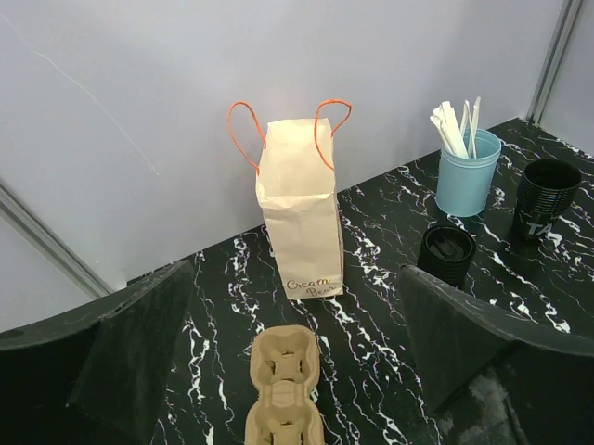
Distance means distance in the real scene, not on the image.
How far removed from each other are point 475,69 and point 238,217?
645 mm

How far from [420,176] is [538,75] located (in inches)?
16.33

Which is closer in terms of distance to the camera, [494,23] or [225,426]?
[225,426]

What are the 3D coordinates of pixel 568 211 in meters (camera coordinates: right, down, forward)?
(0.562, -0.029, 0.745)

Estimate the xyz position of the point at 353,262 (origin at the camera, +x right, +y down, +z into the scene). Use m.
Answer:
(0.114, 0.077, 0.753)

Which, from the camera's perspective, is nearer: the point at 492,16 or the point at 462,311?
the point at 462,311

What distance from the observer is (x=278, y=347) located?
0.60m

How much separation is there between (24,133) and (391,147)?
0.73m

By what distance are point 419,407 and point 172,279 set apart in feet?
1.79

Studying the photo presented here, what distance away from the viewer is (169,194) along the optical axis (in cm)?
72.3

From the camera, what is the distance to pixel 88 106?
56.3 cm

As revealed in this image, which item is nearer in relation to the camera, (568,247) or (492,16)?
(568,247)

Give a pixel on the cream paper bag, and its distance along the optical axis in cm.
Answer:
[302,222], 55.2 cm

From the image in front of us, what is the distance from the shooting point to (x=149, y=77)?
0.57m

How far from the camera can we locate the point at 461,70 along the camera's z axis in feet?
2.67

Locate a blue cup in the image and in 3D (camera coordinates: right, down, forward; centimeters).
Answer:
(466, 171), at (32.6, -10.5, 69.9)

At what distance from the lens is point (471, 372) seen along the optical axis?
0.09 metres

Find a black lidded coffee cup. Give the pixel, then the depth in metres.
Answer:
(445,255), 0.645 metres

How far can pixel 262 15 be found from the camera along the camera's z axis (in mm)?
579

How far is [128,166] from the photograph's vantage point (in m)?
0.65

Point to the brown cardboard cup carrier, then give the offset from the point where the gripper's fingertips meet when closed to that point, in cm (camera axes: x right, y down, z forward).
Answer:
[285,389], offset (-1.7, 22.0, 37.6)
